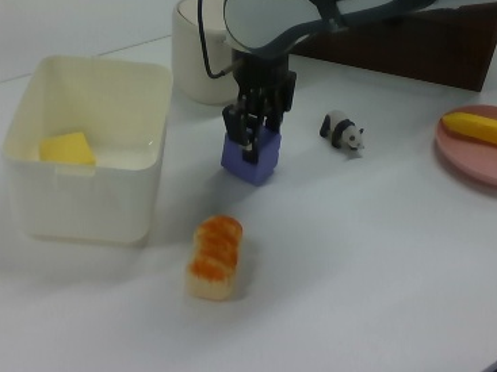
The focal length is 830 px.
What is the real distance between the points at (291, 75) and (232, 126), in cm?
12.3
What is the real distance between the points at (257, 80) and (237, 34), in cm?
17.3
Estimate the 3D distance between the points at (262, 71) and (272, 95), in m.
0.072
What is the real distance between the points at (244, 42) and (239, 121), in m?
0.192
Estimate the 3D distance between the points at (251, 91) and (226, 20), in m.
0.190
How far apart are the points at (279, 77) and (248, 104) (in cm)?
5.4
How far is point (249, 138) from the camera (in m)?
1.102
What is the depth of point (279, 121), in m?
1.154
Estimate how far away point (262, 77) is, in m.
1.048
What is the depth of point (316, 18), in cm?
82.6
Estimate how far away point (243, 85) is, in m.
1.064
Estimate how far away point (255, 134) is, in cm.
110.0
